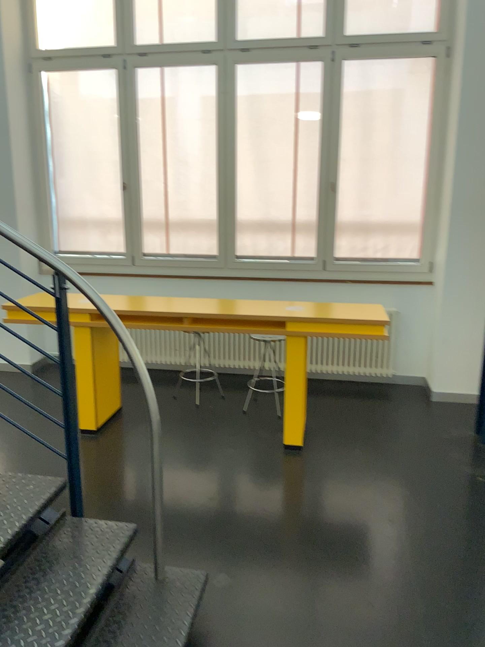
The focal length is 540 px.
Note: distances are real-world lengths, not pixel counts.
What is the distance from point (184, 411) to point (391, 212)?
2419 millimetres

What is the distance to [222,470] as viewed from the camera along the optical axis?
10.5 ft

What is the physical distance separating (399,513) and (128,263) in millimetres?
3248

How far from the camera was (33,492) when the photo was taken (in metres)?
2.06

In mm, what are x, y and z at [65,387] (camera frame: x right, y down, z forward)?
(-718, 287, 2199)

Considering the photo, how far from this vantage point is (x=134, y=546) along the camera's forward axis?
2439 millimetres

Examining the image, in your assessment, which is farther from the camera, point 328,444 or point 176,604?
point 328,444

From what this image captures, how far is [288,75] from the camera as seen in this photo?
4531 mm

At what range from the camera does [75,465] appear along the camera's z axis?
222 centimetres

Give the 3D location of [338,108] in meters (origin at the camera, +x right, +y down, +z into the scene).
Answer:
(0.82, -1.74, 4.52)

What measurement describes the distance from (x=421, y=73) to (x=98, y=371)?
345cm

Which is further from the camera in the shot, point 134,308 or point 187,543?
point 134,308

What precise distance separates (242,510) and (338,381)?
6.78ft

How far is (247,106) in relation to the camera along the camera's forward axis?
4637mm

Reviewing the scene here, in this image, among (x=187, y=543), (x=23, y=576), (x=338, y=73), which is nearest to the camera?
(x=23, y=576)

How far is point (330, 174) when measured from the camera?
461 centimetres

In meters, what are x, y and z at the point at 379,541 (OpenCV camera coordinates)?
(0.65, 1.07, 2.56)

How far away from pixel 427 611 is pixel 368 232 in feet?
10.6

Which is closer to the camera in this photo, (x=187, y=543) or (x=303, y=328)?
(x=187, y=543)

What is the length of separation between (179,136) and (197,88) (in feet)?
1.41

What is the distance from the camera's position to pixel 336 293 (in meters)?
4.73

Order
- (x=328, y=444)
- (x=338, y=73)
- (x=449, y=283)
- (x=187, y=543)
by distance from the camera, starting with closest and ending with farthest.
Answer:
(x=187, y=543), (x=328, y=444), (x=449, y=283), (x=338, y=73)

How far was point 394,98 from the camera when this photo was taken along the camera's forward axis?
4.43 metres
